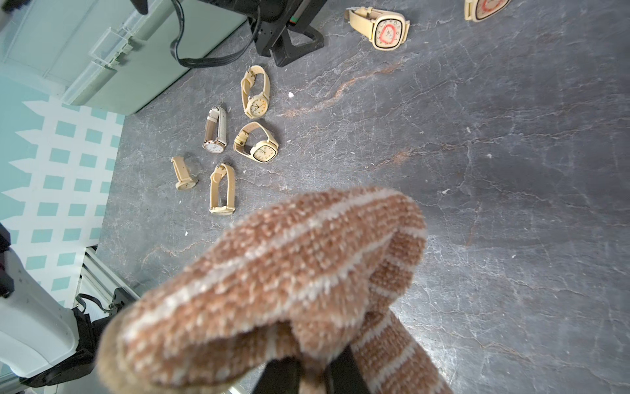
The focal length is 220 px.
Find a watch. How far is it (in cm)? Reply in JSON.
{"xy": [384, 26], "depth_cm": 24.5}
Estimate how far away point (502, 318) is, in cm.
19.4
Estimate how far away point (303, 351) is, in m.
0.061
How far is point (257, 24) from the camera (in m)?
0.214
